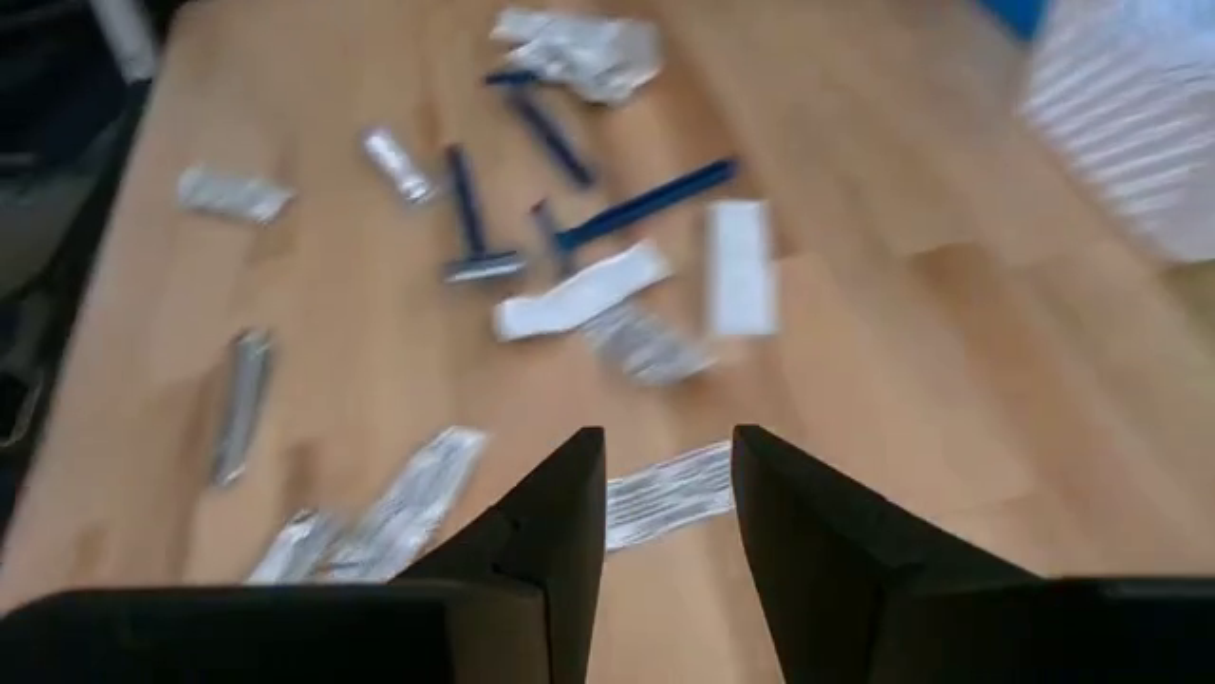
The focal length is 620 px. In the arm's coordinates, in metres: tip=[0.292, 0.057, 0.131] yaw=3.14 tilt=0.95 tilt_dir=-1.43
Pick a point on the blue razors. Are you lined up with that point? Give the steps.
Blue razors: at (627, 206)
Where the gripper would land if lowered straight down: (724, 600)
Offset right in the picture ≈ -0.033 m
Offset up in the picture ≈ 0.195 m
Picture right, in the arm's axes = (cos(yaw), sin(yaw)) = (cos(3.14), sin(3.14)) = (-1.000, 0.002)
Picture up, in the arm's axes = (-sin(yaw), cos(yaw)) = (-0.002, -1.000)
Move = offset right × picture right + offset up × picture up = -0.033 × (-1.000, 0.002) + 0.195 × (-0.002, -1.000) = (0.033, -0.195) m
Target = tip + move = (0.292, 0.057) + (0.033, -0.195) = (0.325, -0.138) m
Distance to move = √(0.033² + (-0.195)²) = 0.198 m
Lined up (within 0.02 m)? 0.198 ≥ 0.02, so no
